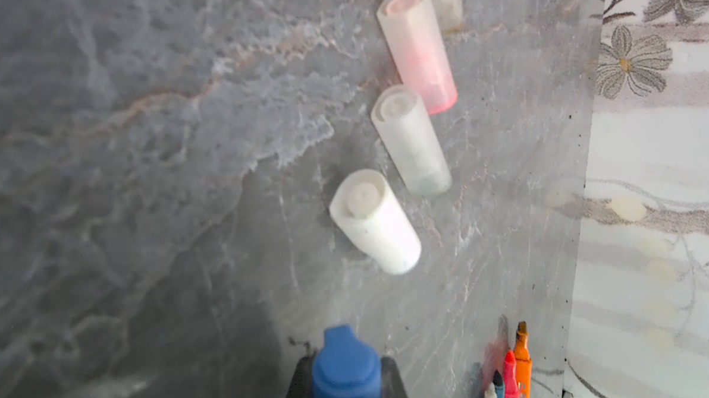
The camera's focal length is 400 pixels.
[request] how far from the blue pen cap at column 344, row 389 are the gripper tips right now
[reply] The gap is 2.7 centimetres.
